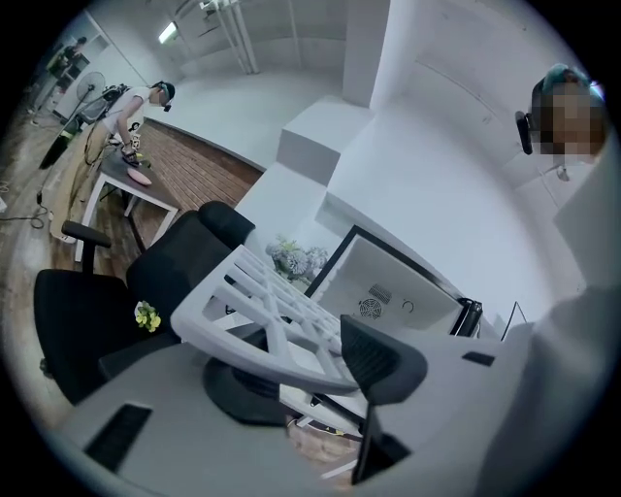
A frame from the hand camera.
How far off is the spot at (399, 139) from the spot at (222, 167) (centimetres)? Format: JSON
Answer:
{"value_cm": 142.3}
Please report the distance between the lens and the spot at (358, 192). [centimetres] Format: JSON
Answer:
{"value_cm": 77.0}
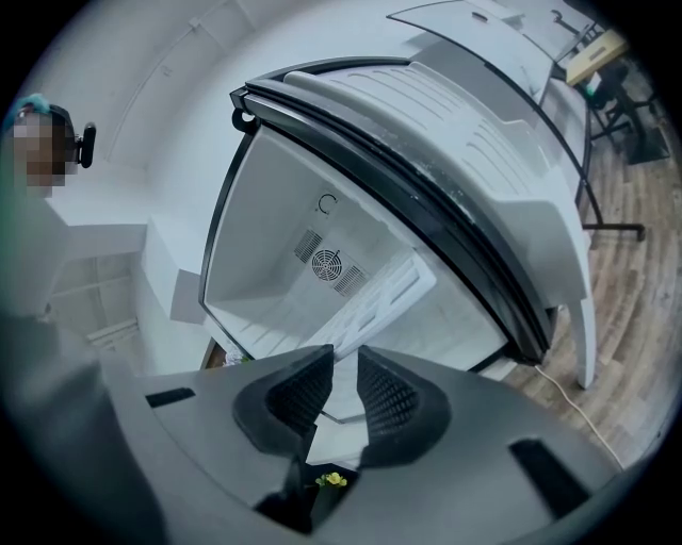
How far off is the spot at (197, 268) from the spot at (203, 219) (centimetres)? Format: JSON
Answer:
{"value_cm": 25.5}
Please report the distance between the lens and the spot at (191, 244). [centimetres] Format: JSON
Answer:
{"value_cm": 68.1}
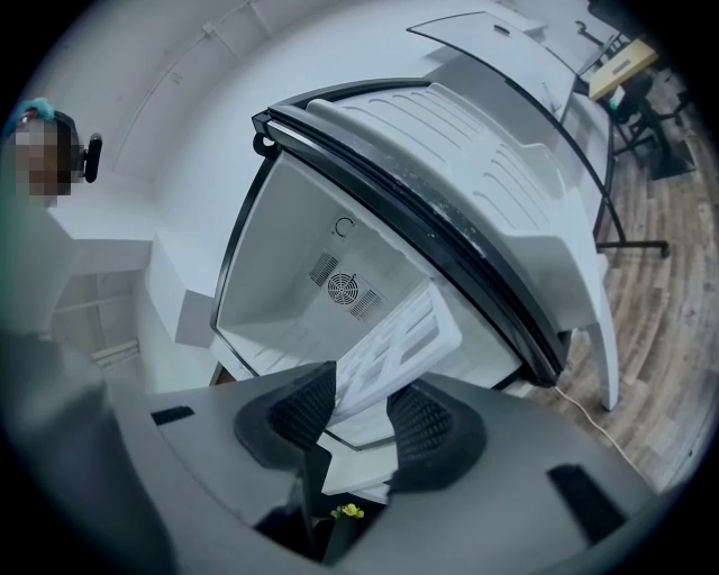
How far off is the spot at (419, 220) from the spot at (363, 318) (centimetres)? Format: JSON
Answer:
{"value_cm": 34.1}
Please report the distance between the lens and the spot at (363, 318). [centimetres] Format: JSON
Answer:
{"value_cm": 42.7}
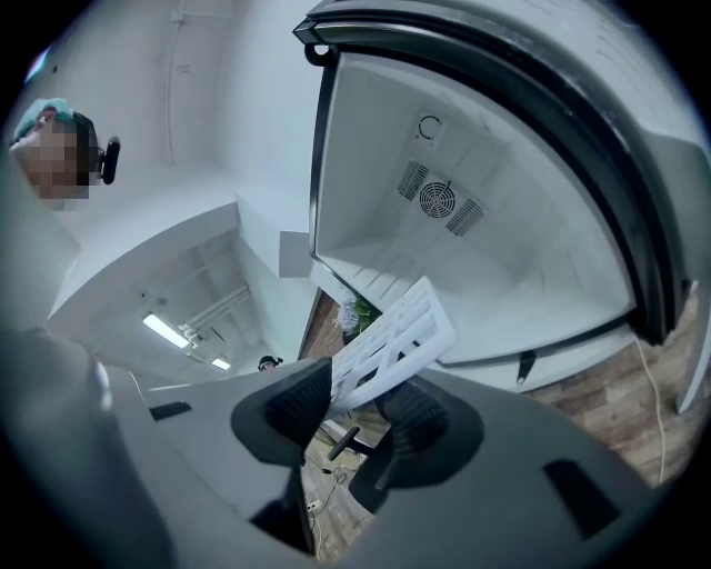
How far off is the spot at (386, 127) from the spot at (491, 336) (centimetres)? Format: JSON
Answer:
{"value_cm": 41.4}
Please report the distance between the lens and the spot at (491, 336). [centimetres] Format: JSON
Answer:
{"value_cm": 25.8}
